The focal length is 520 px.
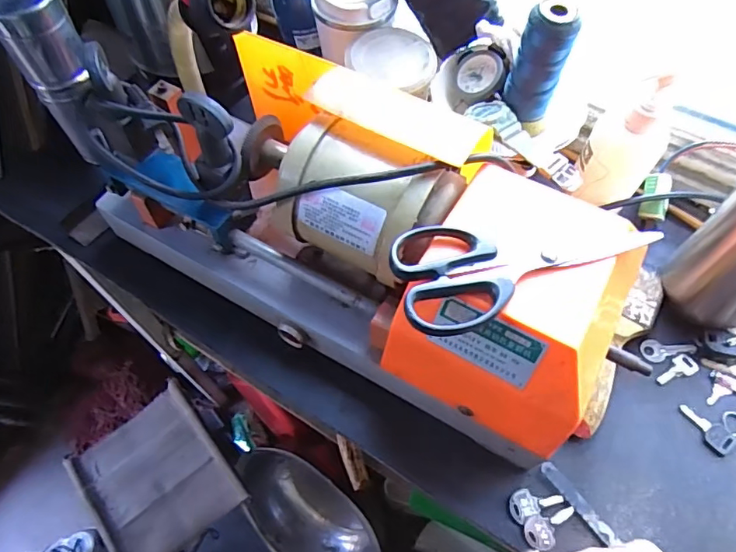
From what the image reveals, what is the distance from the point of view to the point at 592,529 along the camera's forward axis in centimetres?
39.5

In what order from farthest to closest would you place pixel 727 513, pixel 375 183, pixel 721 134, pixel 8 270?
pixel 8 270
pixel 721 134
pixel 727 513
pixel 375 183

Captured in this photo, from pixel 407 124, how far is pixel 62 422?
1.271m

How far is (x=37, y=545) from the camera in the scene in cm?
108.9

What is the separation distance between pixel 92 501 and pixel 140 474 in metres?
0.084

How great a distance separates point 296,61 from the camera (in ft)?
1.360

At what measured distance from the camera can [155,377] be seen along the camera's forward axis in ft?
3.800

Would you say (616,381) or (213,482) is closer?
(616,381)

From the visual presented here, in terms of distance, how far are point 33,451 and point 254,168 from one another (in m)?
1.148

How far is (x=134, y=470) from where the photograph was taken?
0.926m

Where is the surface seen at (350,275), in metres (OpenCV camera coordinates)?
(-0.014, 0.000, 0.424)

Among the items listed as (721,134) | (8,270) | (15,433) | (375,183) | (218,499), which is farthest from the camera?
(15,433)

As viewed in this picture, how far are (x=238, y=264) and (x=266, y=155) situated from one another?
0.100 meters

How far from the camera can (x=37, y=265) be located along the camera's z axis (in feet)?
3.601

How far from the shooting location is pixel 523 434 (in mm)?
371

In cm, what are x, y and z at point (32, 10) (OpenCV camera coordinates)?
(-27.7, -21.9, 41.8)

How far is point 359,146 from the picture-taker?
1.177 feet

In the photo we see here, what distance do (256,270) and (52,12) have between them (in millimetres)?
280

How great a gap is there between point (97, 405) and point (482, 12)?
1.129 m

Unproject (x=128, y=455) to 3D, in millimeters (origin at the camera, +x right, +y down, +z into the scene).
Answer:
(-437, 328, 938)

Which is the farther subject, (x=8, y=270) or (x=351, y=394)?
(x=8, y=270)

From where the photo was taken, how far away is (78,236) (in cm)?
51.1

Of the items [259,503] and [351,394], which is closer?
[351,394]
